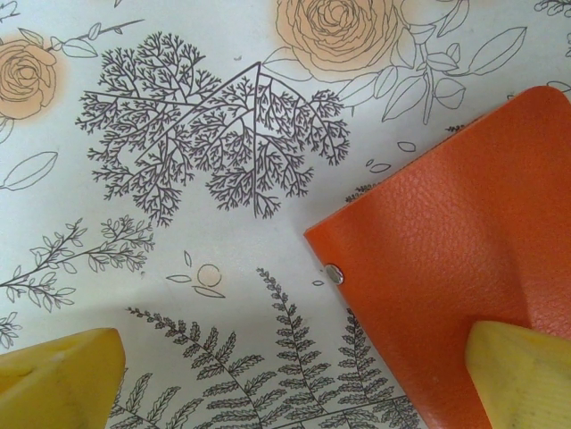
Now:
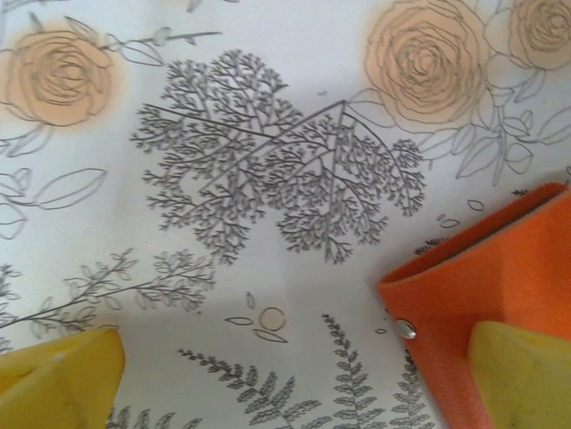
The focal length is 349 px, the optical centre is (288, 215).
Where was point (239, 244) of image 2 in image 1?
[173, 206]
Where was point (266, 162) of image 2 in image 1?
[191, 128]
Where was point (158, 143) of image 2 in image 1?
[98, 123]
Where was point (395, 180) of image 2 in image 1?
[317, 130]
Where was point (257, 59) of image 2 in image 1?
[176, 37]
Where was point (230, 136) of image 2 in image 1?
[158, 109]
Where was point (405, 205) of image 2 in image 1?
[330, 154]
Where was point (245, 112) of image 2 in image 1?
[170, 86]
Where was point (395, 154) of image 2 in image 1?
[315, 105]
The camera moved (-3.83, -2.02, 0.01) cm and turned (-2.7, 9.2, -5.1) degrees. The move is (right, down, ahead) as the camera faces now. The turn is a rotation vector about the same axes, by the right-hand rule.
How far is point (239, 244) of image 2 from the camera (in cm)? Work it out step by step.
Same point in image 1: (173, 206)
Lens distortion: small
Corrected for the turn = (173, 206) rotated by (2.7, -9.2, 5.1) degrees = (109, 175)
Shift in x = 109 - 239 = -130 px
Pixels from centre = 109 - 288 = -179 px
Depth = (focal length · move right - pixels from centre · move ahead) / shift = (349 · (-3.83) - (-179) · 0.01) / (-130) = (-1336.67 - (-1.79)) / (-130) = -1334.88 / (-130) = 10.3 cm
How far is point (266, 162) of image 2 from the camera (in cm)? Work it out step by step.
Same point in image 1: (191, 128)
Lens distortion: small
Corrected for the turn = (191, 128) rotated by (2.7, -9.2, 5.1) degrees = (135, 93)
Shift in x = 135 - 266 = -131 px
Pixels from centre = 135 - 288 = -153 px
Depth = (focal length · move right - pixels from centre · move ahead) / shift = (349 · (-3.83) - (-153) · 0.01) / (-131) = (-1336.67 - (-1.53)) / (-131) = -1335.14 / (-131) = 10.2 cm
